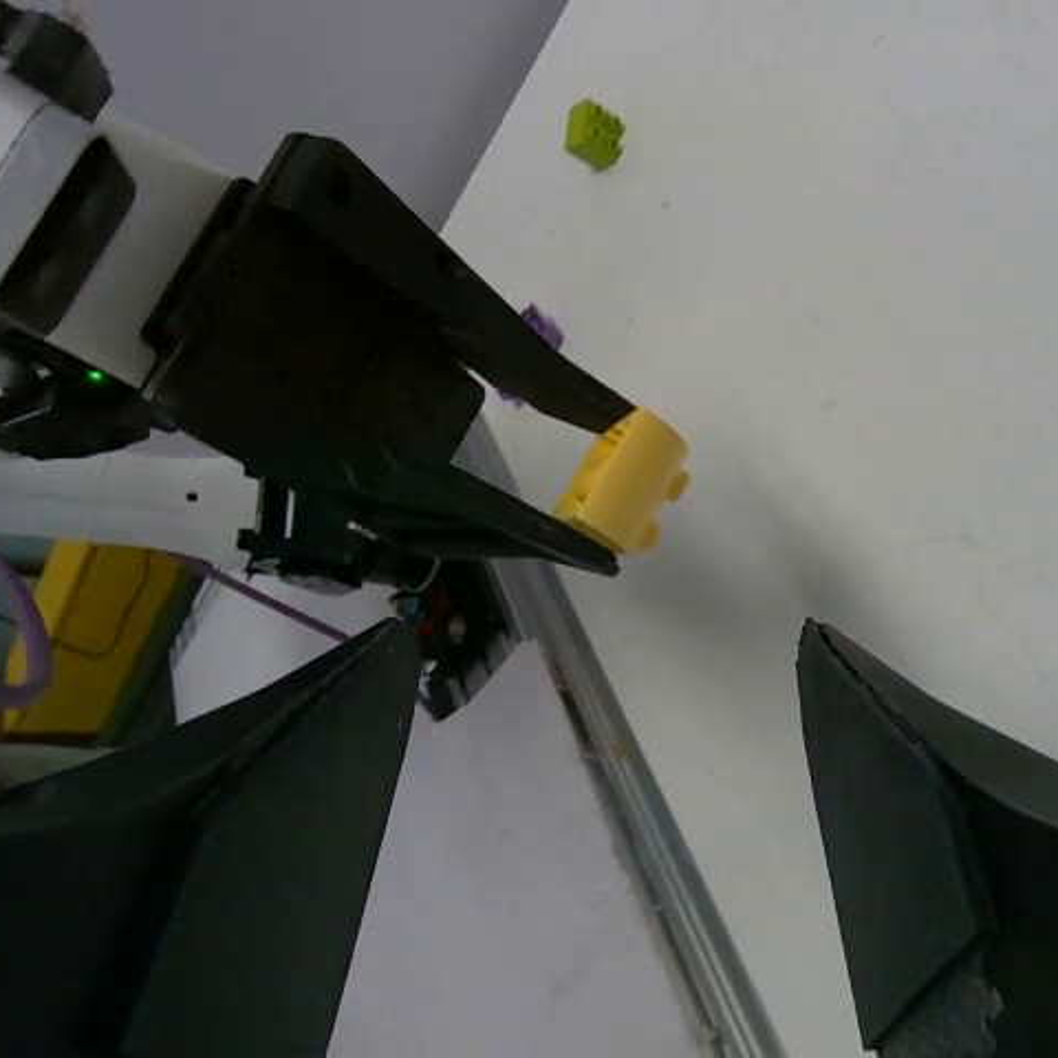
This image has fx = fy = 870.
The lime green lego at 591,131 width? No need to be exact.

approximately 4 centimetres

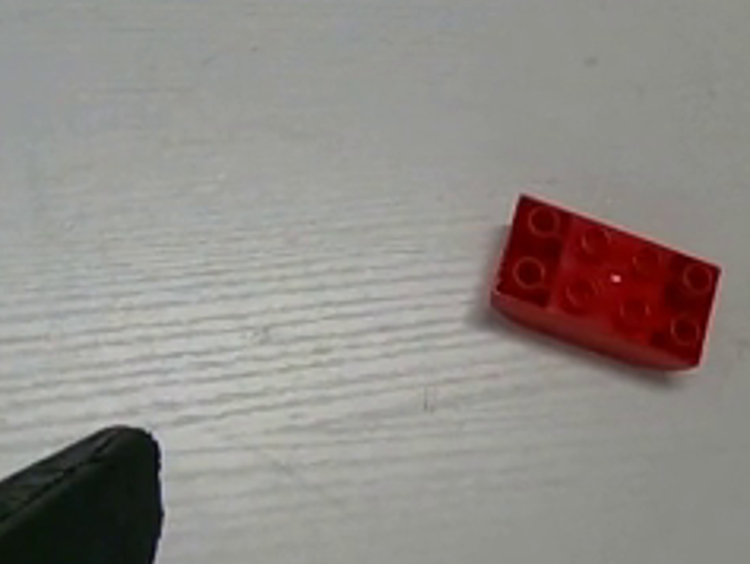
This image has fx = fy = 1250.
The red lego at 580,283 width? No need to be exact.

approximately 3 centimetres

